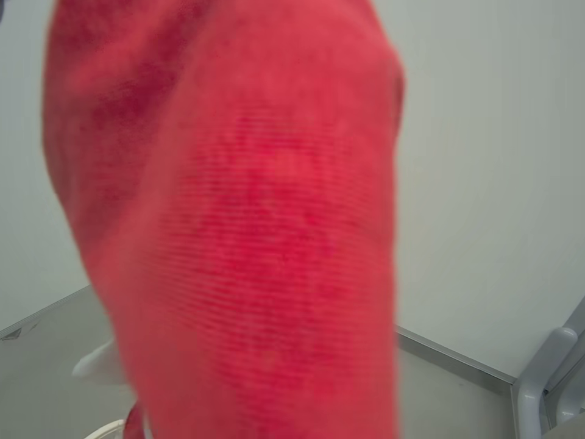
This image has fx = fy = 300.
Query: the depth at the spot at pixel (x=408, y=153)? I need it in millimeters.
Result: 560 mm.
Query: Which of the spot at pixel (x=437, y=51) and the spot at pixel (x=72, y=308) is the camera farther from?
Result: The spot at pixel (x=72, y=308).
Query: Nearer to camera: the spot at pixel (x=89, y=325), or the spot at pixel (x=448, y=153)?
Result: The spot at pixel (x=448, y=153).
